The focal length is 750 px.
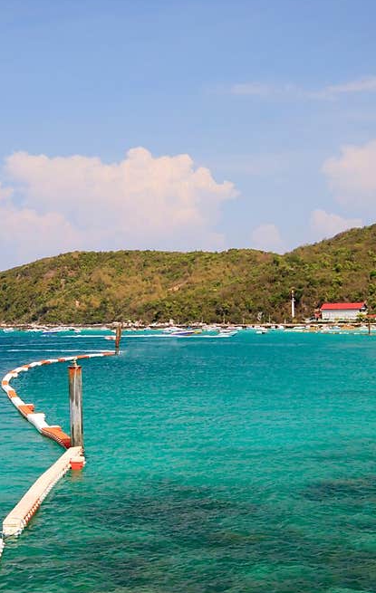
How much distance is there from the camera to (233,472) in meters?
24.7

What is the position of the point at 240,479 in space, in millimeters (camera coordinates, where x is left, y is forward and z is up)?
(-1679, 23489, -5871)

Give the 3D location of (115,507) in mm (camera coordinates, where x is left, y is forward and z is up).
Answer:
(1986, 20003, -5796)

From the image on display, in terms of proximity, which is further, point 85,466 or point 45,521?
point 85,466

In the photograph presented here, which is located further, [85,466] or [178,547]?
[85,466]

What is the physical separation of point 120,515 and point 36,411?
2653 centimetres

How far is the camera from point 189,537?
1698 cm

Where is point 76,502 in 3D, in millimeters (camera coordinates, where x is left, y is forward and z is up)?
(3149, 20634, -5823)

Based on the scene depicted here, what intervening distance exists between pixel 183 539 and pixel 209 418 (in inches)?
892

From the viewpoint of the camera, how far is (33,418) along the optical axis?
123 feet

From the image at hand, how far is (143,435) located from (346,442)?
910 cm

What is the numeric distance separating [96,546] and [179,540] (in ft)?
6.26

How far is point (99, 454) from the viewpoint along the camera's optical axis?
2846cm

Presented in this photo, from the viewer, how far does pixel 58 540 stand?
55.4ft

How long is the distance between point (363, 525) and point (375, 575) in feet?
11.7

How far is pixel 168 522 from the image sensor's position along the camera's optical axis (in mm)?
18310

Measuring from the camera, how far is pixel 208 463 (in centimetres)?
2657

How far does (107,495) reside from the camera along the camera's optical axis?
70.2 ft

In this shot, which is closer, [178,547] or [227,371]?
[178,547]

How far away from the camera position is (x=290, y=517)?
18695 millimetres

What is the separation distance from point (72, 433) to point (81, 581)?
14.5 metres

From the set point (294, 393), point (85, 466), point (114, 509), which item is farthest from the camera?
point (294, 393)

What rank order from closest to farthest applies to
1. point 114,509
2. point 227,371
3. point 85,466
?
point 114,509 < point 85,466 < point 227,371
